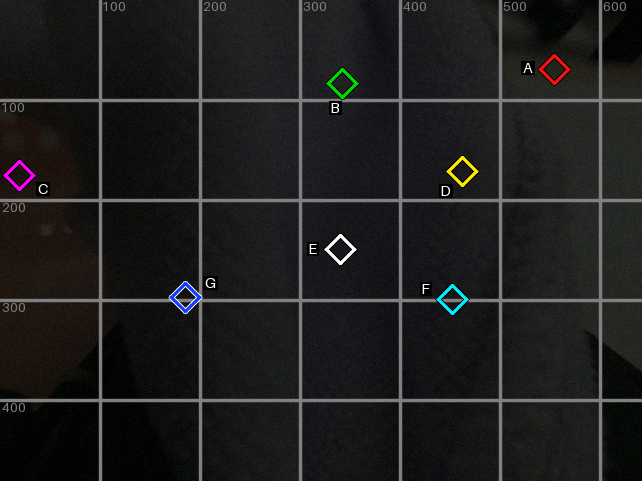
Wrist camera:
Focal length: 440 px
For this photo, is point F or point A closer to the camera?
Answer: Point F.
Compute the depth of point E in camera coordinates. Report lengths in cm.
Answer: 7.3 cm.
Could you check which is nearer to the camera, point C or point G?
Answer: Point G.
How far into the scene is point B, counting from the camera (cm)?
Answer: 7.6 cm.
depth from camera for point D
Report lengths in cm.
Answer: 6.7 cm.
